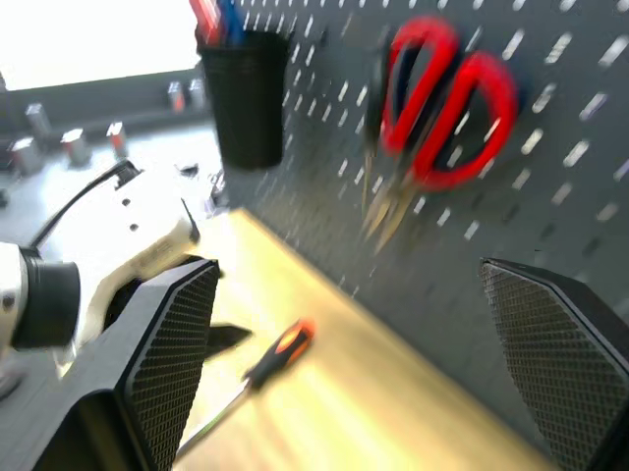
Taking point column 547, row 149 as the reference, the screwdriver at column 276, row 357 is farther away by 0.166 m.
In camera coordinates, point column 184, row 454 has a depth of 0.311 m.
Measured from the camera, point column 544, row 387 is 0.078 m away.
